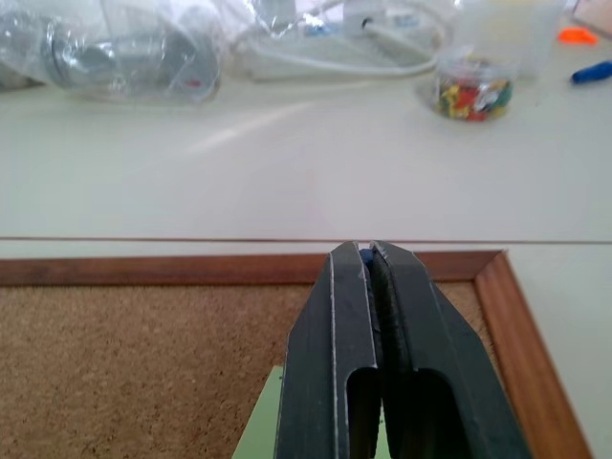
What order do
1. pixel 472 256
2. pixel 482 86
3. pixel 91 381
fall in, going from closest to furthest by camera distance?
pixel 91 381
pixel 472 256
pixel 482 86

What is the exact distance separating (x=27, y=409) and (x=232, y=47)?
1.040 feet

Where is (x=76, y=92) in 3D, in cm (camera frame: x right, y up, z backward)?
(-21.8, 13.1, -35.9)

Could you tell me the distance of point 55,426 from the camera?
0.14 metres

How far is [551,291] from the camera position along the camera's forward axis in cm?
16.9

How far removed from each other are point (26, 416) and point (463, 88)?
0.31 metres

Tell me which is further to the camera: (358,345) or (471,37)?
(471,37)

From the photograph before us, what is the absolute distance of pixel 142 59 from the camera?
13.36 inches

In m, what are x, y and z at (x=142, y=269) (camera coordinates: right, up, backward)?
(-0.079, -0.020, -0.184)

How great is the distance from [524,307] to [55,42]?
43.2cm

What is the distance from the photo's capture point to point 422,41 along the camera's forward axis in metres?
0.33

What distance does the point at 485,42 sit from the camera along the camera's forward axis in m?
0.30

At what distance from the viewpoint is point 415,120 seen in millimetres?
288

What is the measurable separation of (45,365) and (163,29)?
1.010 ft

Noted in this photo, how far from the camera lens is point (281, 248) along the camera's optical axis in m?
0.20

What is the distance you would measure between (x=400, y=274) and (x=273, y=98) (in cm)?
29.3

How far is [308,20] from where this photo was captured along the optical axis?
1.066 feet

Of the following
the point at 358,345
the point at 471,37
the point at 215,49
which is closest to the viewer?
the point at 358,345

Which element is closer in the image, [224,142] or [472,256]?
[472,256]

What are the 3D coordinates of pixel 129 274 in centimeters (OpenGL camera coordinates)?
(-8.4, -2.2, -18.2)

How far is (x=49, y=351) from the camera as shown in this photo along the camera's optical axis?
15.8 cm

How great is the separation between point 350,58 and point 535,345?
0.915ft

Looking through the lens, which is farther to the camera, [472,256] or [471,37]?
[471,37]
